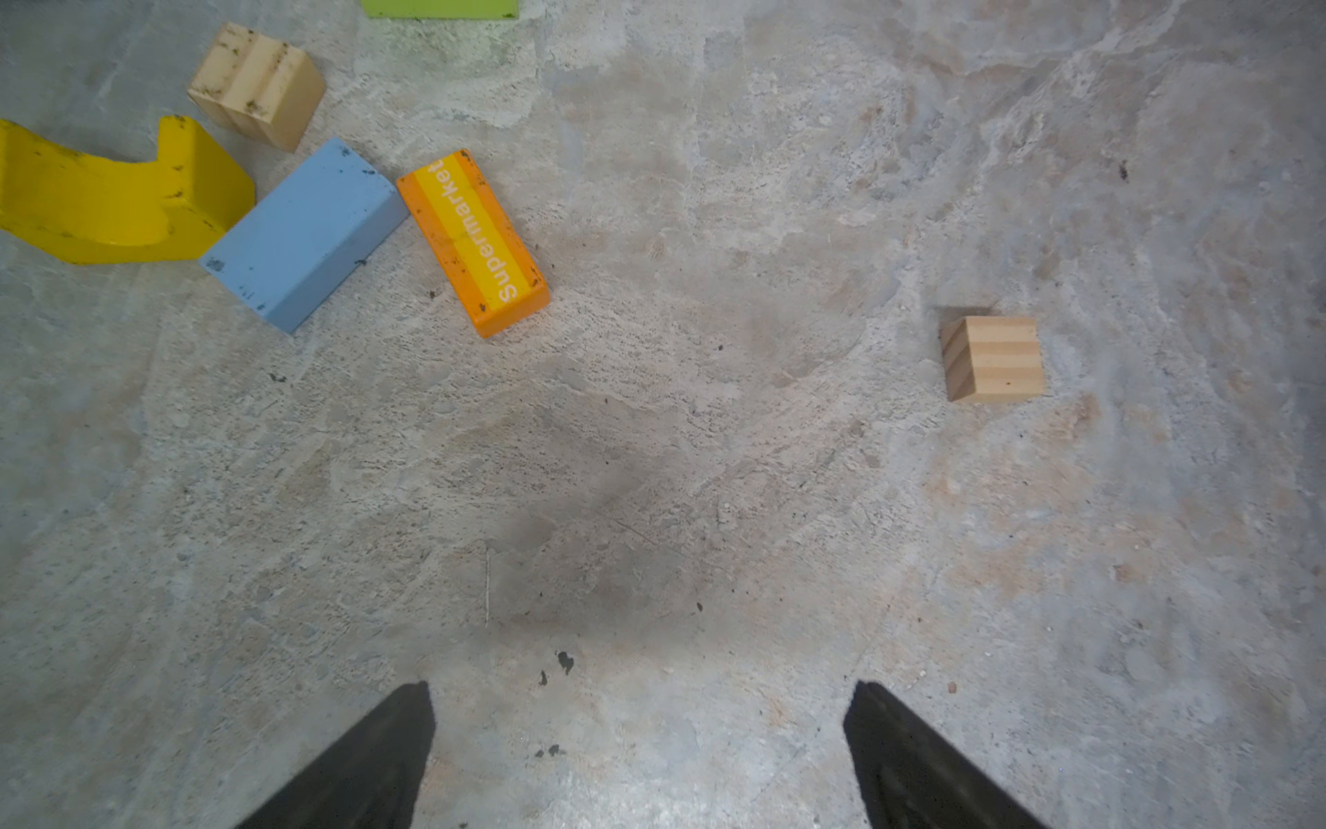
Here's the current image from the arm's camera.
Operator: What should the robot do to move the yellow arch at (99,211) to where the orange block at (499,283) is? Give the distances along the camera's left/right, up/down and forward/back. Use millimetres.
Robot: Right: 127 mm, down: 19 mm, forward: 11 mm.
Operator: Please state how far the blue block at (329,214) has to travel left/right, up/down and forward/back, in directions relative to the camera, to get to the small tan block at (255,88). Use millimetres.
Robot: Left: 29 mm, up: 44 mm, forward: 5 mm.
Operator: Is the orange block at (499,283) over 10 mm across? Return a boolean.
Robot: True
